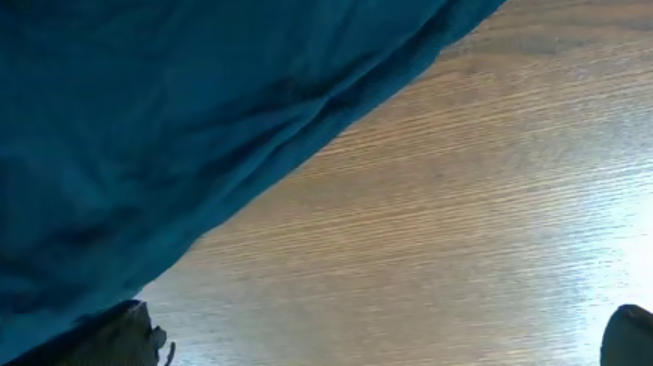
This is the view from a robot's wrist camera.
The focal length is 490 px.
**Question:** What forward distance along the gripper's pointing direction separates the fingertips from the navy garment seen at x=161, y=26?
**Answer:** 8.7 in.

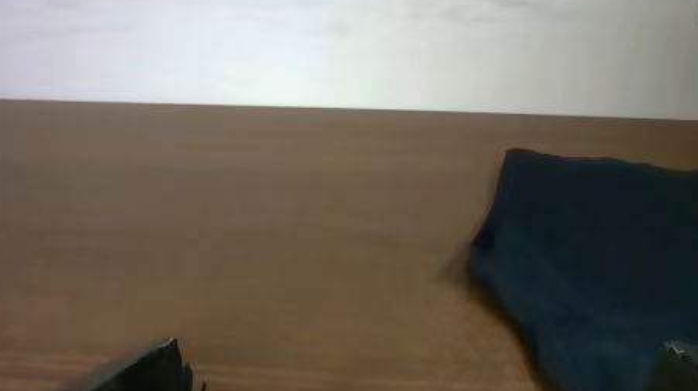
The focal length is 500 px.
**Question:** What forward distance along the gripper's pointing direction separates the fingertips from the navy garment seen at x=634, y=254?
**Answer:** 10.3 in.

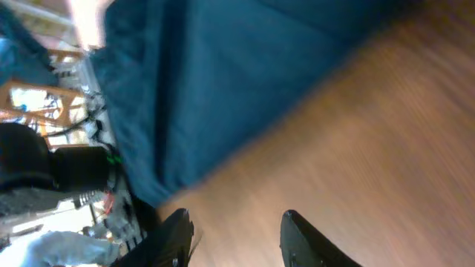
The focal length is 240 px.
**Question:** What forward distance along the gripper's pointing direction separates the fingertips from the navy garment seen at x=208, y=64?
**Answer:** 5.6 in.

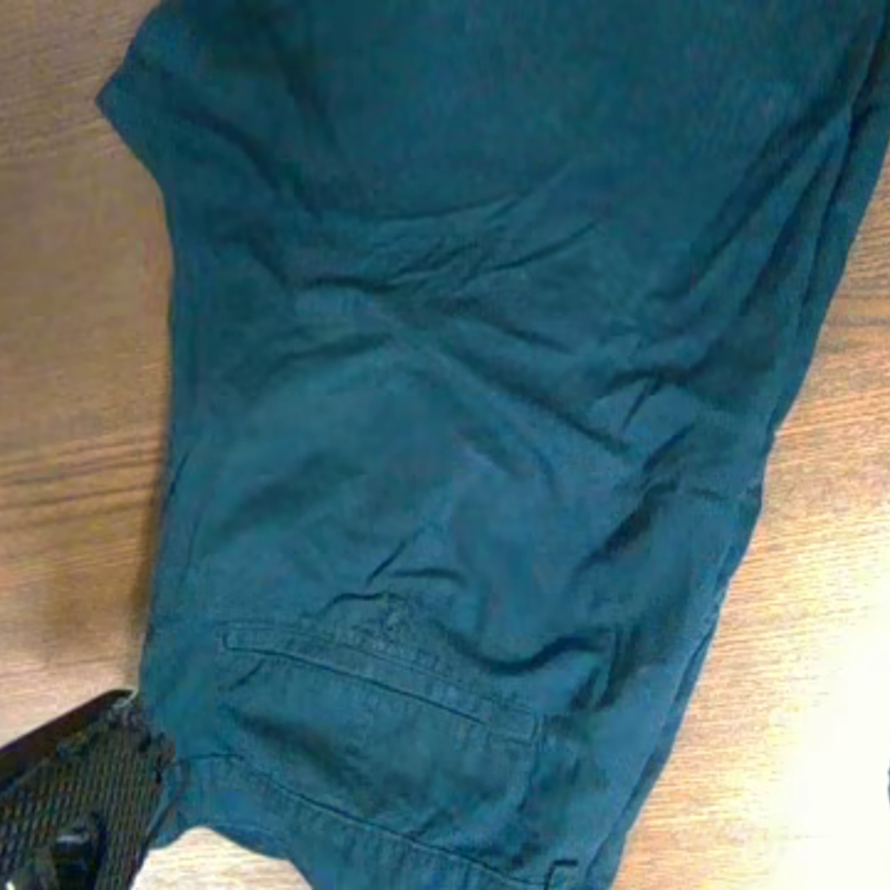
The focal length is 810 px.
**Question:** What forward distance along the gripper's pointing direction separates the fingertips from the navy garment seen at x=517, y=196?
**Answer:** 11.2 in.

